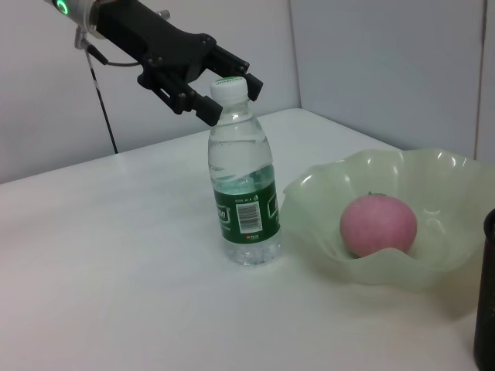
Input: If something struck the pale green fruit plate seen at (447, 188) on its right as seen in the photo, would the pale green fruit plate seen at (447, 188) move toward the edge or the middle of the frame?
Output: the middle
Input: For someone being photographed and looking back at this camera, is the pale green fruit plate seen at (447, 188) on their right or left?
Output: left
